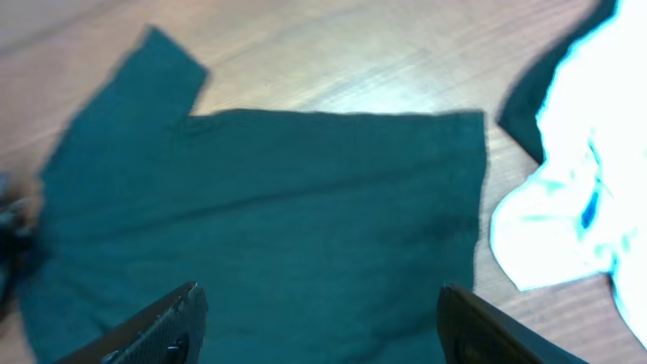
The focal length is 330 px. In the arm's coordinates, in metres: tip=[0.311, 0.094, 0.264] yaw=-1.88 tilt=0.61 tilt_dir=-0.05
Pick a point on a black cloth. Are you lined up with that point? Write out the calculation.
Black cloth: at (518, 120)
Where the gripper would land if lowered vertically: (365, 250)
Offset right in the picture ≈ 0.162 m
Offset up in the picture ≈ 0.135 m
Picture right, in the arm's axes = (cos(yaw), sin(yaw)) = (cos(-1.88), sin(-1.88)) = (-0.304, -0.953)
Picture up, in the arm's axes = (-sin(yaw), cos(yaw)) = (0.953, -0.304)
Move = offset right × picture right + offset up × picture up = 0.162 × (-0.304, -0.953) + 0.135 × (0.953, -0.304) = (0.079, -0.195) m
Goal = tip + move = (0.311, 0.094) + (0.079, -0.195) = (0.390, -0.101) m
Distance to move = √(0.079² + (-0.195)²) = 0.210 m
Lined up (within 0.02 m)? 0.210 ≥ 0.02, so no
